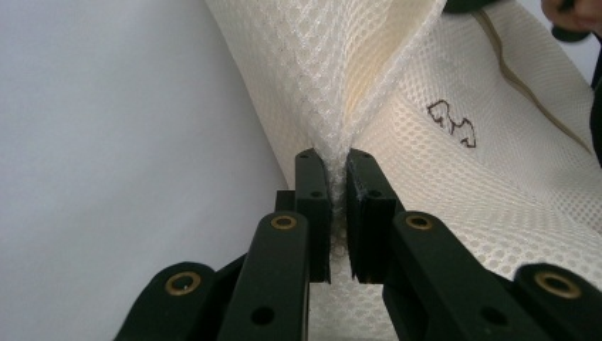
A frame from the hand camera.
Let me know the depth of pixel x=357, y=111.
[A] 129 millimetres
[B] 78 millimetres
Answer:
A
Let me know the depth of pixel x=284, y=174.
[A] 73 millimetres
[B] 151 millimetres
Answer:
B
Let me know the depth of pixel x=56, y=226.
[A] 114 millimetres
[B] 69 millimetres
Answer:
A
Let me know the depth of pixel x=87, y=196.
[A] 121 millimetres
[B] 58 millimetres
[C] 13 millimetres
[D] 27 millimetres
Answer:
A
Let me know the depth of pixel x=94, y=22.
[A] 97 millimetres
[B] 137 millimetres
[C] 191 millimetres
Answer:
B
